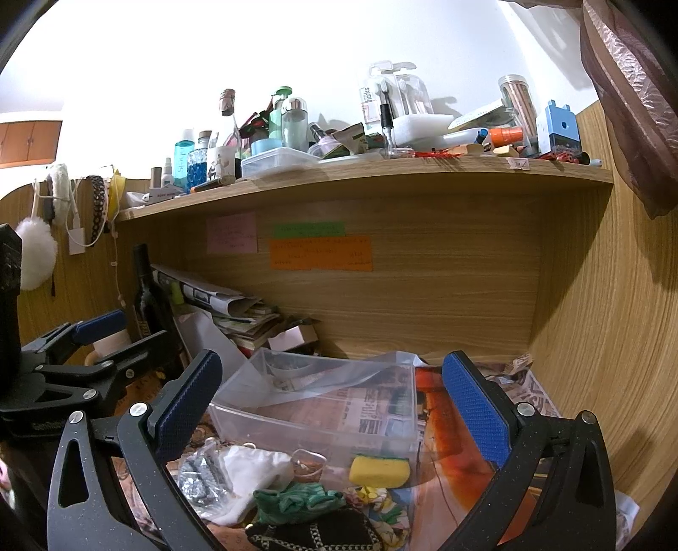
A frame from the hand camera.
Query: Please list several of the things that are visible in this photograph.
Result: Bottles, clear plastic bin, yellow sponge, green cloth, newspapers, sticky notes, plastic bag
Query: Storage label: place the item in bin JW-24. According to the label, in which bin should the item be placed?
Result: Bin JW-24
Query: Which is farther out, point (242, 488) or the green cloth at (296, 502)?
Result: point (242, 488)
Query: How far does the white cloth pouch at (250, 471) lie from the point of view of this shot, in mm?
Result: 214
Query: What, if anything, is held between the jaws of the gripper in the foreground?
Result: The gripper is not holding anything between its jaws.
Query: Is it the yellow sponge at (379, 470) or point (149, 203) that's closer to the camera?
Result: yellow sponge at (379, 470)
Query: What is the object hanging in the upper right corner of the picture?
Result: It is a brownish, translucent plastic bag.
